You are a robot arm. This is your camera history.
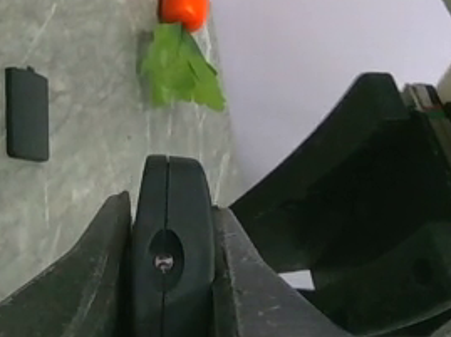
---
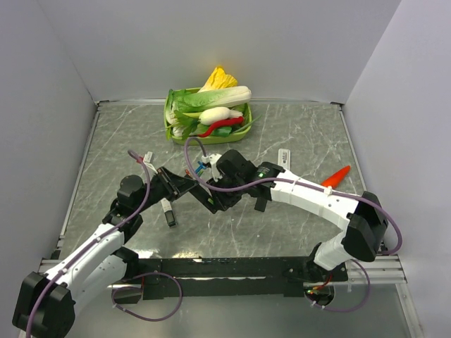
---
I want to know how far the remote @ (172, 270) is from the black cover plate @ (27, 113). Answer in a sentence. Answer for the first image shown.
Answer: It comes to 330 mm.
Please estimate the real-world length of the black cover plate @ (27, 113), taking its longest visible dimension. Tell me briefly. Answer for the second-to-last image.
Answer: 59 mm.
